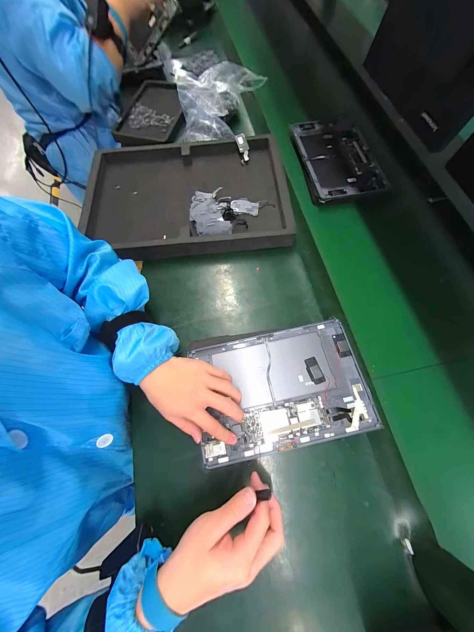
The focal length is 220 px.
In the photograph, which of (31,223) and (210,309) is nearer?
(31,223)

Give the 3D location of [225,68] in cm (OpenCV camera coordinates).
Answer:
(-3.1, -68.5, 61.1)

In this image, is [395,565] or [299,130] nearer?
[395,565]

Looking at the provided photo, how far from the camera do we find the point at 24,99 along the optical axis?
1.979ft

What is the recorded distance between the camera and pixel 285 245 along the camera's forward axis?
0.447 metres

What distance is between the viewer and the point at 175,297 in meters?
0.418

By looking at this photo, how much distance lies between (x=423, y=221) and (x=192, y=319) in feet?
2.078

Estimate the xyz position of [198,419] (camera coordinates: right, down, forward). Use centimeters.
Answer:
(-5.1, 13.6, 29.0)

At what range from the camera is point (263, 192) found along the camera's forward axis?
18.90 inches

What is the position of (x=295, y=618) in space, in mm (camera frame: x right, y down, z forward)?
(71, 362, 264)

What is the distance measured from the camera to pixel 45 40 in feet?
1.523

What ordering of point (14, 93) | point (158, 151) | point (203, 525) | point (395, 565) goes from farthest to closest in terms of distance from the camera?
1. point (14, 93)
2. point (158, 151)
3. point (395, 565)
4. point (203, 525)

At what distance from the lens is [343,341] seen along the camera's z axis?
0.355 meters

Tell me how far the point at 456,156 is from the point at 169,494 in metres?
0.826

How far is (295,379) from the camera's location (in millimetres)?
342

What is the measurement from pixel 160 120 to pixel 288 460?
31.74 inches

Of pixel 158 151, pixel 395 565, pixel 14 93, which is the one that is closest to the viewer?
pixel 395 565

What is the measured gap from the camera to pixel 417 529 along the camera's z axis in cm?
28.9

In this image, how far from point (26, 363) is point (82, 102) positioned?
2.353ft

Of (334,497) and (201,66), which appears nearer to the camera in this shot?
(334,497)

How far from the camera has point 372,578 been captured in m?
0.276

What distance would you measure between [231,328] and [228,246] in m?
0.162

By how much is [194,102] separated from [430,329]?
2.723ft
